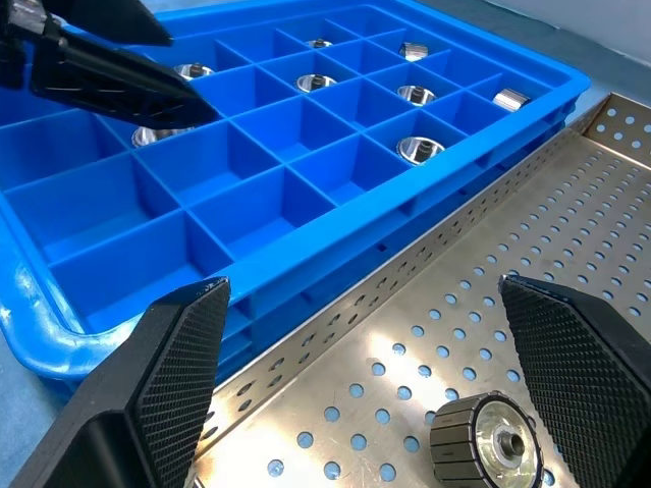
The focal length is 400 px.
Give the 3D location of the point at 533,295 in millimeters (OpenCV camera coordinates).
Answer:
(46, 11, 89)

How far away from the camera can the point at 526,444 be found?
0.147 meters

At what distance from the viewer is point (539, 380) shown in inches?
3.40

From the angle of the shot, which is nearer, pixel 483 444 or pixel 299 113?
pixel 483 444

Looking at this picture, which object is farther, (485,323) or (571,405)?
(485,323)

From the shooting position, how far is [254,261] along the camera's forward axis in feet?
0.446

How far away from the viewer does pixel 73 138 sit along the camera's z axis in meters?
0.216

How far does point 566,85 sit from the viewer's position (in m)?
0.288

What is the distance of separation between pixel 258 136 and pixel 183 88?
6.2 cm

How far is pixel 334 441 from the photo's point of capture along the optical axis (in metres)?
0.160

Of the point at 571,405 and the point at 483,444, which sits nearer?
the point at 571,405

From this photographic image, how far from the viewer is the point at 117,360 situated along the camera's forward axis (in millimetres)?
63

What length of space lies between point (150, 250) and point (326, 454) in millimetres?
114

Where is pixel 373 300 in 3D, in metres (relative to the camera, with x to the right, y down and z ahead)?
(0.022, 0.026, 0.189)

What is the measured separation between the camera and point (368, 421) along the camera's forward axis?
168 millimetres

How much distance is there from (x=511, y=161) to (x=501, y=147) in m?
0.037

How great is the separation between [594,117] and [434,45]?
152 mm

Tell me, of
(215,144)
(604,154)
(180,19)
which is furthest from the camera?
(604,154)

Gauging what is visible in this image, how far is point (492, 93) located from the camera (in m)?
0.328

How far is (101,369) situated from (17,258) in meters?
0.088

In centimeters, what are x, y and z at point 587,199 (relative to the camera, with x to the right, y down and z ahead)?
(19.5, -3.4, 30.1)

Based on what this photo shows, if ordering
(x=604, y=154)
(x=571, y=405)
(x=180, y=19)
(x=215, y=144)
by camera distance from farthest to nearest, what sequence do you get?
(x=604, y=154)
(x=180, y=19)
(x=215, y=144)
(x=571, y=405)

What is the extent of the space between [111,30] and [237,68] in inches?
4.19
